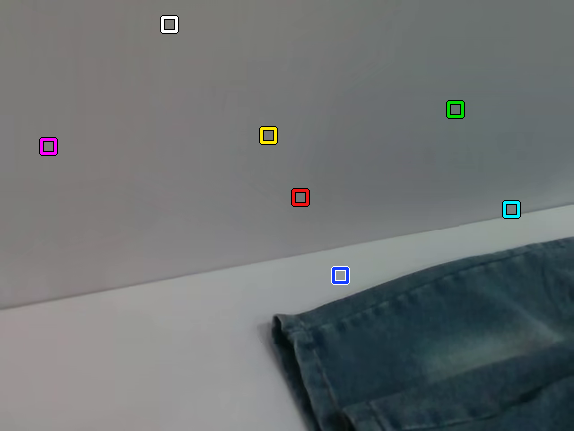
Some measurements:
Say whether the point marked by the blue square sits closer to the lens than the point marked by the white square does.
No.

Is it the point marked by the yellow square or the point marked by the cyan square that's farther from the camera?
point marked by the cyan square

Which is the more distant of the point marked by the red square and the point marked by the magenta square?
point marked by the red square

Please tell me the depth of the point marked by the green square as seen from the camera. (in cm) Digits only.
37.9

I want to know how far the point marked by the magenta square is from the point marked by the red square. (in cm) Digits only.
16.6

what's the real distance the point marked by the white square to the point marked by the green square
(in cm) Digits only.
21.0

